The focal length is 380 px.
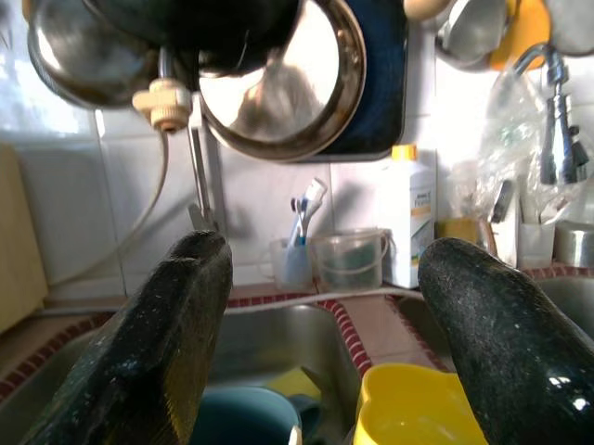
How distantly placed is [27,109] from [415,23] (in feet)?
2.080

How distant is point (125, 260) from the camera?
25.03 inches

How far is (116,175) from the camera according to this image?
24.04 inches

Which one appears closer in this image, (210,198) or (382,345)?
(382,345)

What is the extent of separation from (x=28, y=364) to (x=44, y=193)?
0.282m

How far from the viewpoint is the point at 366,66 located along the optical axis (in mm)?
542

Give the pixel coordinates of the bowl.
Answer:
[419,408]

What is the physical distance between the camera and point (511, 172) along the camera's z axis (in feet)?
1.887

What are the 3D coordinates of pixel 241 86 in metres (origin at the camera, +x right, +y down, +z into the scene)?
(-0.084, -0.195, 0.540)

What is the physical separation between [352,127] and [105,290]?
499 mm

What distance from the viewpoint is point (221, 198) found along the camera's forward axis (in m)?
0.631

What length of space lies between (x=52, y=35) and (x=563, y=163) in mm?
653

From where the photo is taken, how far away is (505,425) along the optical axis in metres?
0.066

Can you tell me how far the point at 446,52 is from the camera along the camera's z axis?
572 millimetres

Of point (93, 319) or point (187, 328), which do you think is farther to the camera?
point (93, 319)

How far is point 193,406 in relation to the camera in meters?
0.073

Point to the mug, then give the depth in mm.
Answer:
[244,418], 234 mm

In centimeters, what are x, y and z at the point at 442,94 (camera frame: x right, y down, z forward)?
(24.3, -21.6, 63.2)
